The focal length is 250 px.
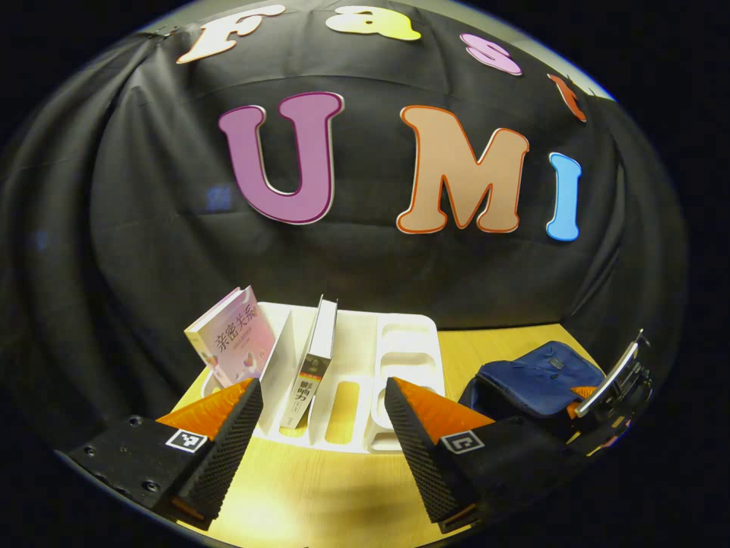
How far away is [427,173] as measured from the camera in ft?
1.458

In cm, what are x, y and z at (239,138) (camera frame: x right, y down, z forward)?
(-24.8, -32.8, 38.8)

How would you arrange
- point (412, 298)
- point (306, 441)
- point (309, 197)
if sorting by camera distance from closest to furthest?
point (306, 441) → point (309, 197) → point (412, 298)

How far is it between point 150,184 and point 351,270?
22.69 inches

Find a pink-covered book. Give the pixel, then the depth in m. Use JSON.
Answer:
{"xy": [232, 342], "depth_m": 0.318}

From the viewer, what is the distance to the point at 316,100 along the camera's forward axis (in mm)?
353

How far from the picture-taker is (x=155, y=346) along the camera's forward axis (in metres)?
0.480

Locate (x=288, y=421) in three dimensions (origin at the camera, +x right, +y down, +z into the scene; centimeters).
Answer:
(-11.5, 27.5, 31.7)

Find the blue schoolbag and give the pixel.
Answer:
(540, 380)

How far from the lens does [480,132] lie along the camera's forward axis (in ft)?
1.309

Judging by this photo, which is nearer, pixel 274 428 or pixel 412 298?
pixel 274 428

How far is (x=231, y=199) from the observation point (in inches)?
18.27

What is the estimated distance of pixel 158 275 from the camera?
464mm

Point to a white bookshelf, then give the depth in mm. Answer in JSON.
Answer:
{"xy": [365, 358], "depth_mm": 478}

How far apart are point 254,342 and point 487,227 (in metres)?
0.569

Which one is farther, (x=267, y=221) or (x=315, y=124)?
(x=267, y=221)

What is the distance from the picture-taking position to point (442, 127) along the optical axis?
39.4cm

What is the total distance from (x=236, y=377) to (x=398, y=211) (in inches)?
18.19

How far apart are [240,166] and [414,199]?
1.230 feet

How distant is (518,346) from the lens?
0.606m

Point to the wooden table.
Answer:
(312,487)
